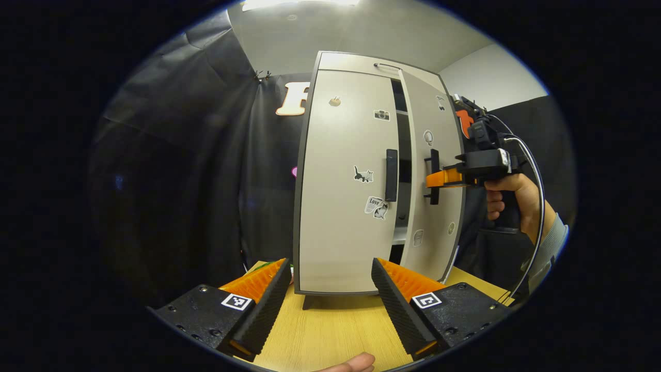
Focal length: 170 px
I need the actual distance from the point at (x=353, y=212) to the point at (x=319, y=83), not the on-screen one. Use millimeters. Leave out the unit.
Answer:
437
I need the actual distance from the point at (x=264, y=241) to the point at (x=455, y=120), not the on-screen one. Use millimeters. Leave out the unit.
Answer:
1096
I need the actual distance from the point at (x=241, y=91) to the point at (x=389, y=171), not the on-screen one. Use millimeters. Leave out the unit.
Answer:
894
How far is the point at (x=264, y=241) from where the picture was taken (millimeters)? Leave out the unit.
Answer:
818
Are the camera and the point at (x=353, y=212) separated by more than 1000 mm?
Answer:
no
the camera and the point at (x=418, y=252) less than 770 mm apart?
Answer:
yes
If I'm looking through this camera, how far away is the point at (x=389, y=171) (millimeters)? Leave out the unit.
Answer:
374
